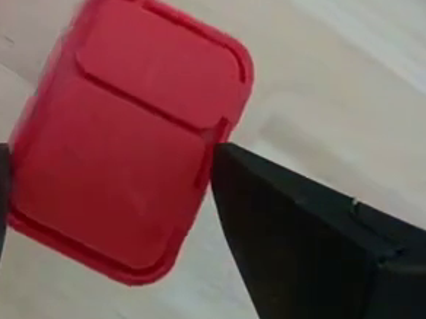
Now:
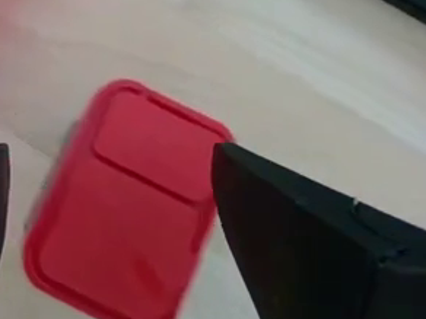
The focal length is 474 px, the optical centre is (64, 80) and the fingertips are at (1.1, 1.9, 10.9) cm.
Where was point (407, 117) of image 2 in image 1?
out of view
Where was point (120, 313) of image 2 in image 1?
[109, 258]
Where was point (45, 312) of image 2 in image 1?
[26, 258]
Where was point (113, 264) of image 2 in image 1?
[102, 203]
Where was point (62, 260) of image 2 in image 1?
[42, 197]
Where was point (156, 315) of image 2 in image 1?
[151, 260]
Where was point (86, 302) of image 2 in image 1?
[71, 245]
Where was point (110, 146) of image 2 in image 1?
[97, 61]
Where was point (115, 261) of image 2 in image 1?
[106, 200]
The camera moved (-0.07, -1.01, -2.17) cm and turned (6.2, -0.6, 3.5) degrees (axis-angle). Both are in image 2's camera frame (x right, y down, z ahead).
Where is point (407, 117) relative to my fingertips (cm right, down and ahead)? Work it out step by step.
Match in image 1: out of view, so can't triangulate
Depth ≈ 23.0 cm
Right of the camera ≈ 16.9 cm
Down from the camera ≈ 1.8 cm
Offset = (right, down, depth) − fingertips = (16.9, 1.8, 23.0) − (1.1, 1.9, 10.9) = (15.8, -0.1, 12.1) cm
Would closing now pinch that exact spot? no
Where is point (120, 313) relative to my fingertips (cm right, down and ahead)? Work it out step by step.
Match in image 1: (109, 258)
Lens distortion: small
With the camera's turn undone = (109, 258) rotated by (-6.2, 0.6, -3.5) degrees = (129, 316)
Disparity in x = 129 − 120 = 9 px, too small to triangulate
Depth ≈ 12.5 cm
Right of the camera = (x − centre x) × depth / focal length = (120 − 64) × 12.5 / 474 = 1.5 cm
Down from the camera = (y − centre y) × depth / focal length = (313 − 80) × 12.5 / 474 = 6.1 cm
Offset = (right, down, depth) − fingertips = (1.5, 6.1, 12.5) − (1.1, 1.9, 10.9) = (0.4, 4.2, 1.6) cm
Would closing now pinch that exact spot? no
